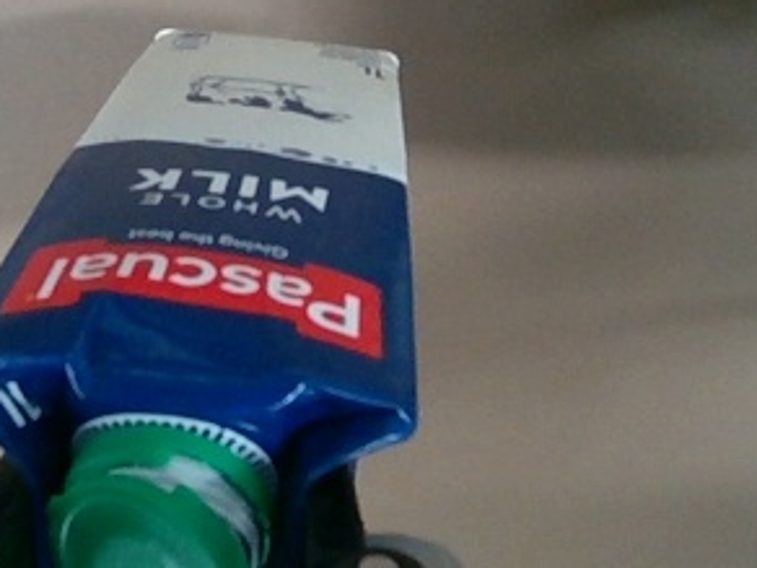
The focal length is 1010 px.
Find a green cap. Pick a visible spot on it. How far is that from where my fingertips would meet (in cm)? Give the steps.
Where the fingertips would meet: pixel (175, 523), depth ≈ 16.4 cm
Green cap: pixel (159, 520), depth ≈ 12.4 cm
Ahead = object depth - fingertip depth = 12.4 - 16.4 = -4.0 cm
Right of the fingertips ≈ 0.1 cm
Down from the fingertips ≈ -1.6 cm
Distance = √(ahead² + right² + down²) = √((-4.0)² + 0.1² + (-1.6)²) = 4.3 cm
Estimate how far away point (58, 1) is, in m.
0.415
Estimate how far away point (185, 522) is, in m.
0.124
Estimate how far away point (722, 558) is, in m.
0.520
